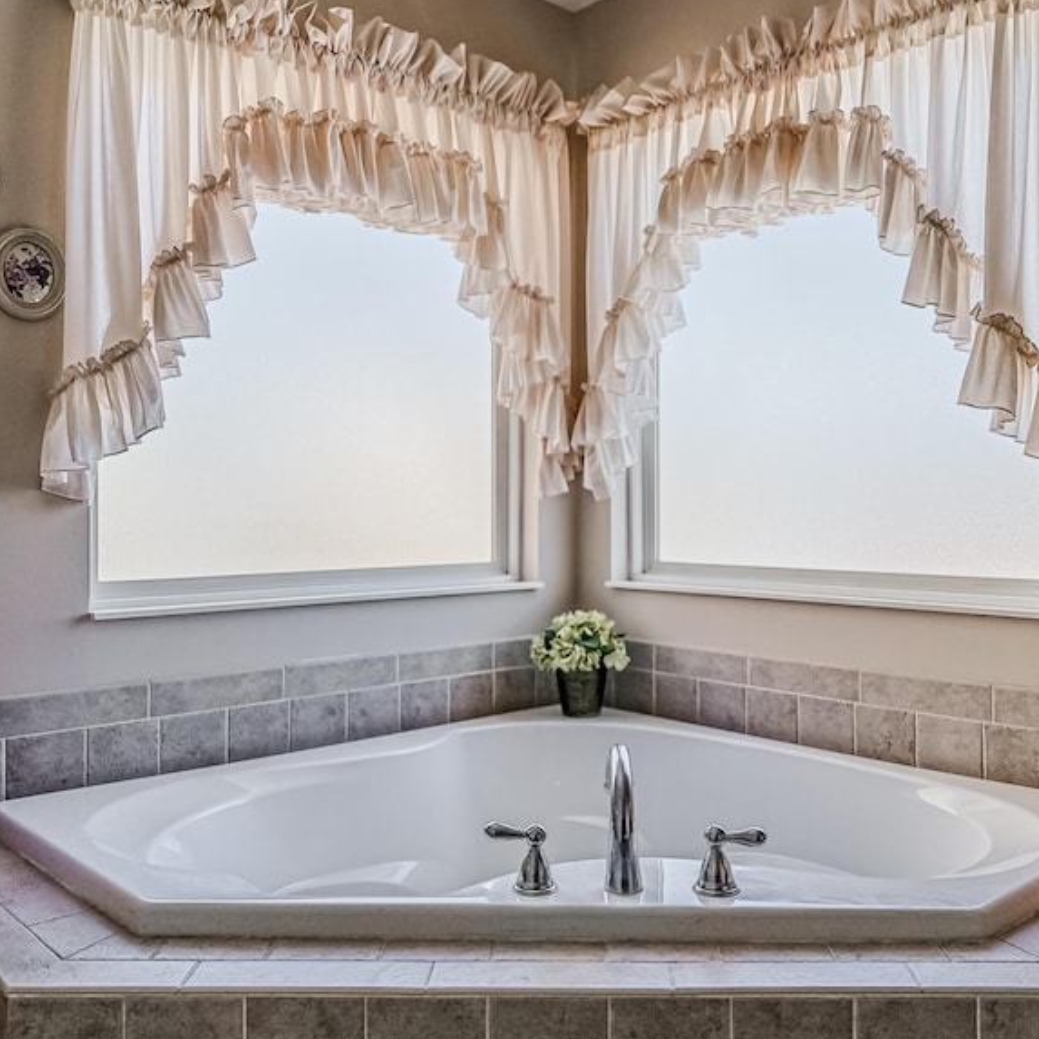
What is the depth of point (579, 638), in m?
3.010
